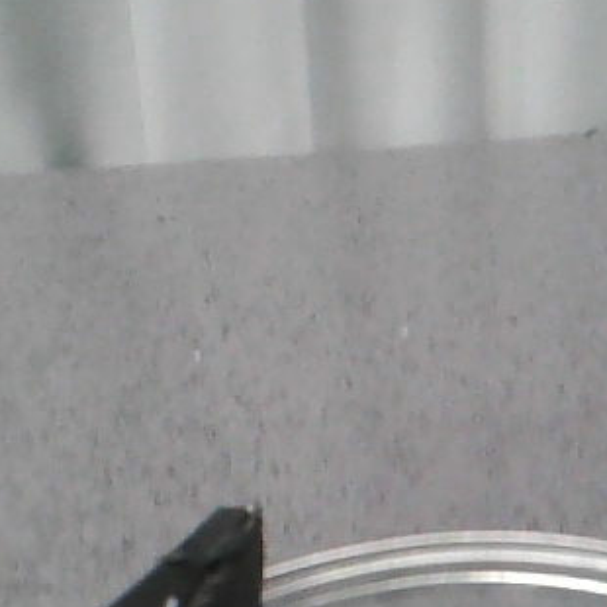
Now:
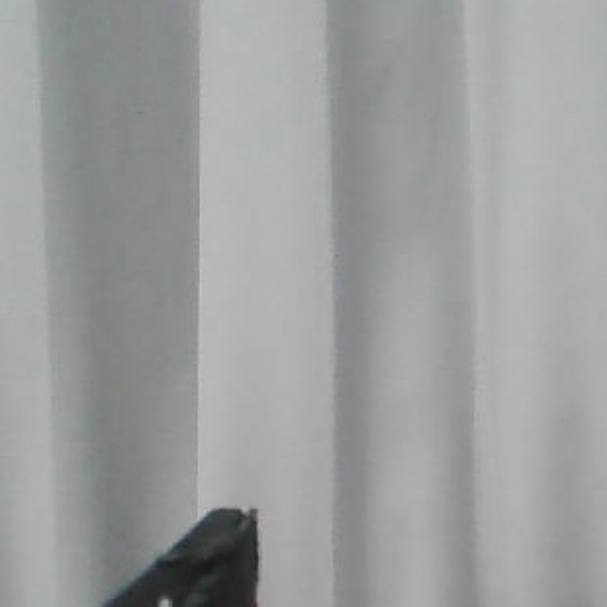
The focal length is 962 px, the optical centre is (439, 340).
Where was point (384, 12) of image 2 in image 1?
out of view
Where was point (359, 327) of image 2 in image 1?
out of view
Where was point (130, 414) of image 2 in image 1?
out of view
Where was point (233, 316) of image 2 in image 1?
out of view
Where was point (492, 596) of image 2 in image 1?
[505, 97]
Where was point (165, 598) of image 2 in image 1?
on the gripper
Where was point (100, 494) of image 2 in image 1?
out of view
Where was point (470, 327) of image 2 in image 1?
out of view
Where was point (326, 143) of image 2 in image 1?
out of view
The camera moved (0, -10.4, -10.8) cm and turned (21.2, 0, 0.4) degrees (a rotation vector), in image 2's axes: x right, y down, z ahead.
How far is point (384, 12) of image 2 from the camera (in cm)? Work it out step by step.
Same point in image 1: out of view, so can't triangulate
Depth by eye: about 59.1 cm
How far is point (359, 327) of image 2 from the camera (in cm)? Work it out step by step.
Same point in image 1: out of view, so can't triangulate
Depth by eye: about 61.1 cm
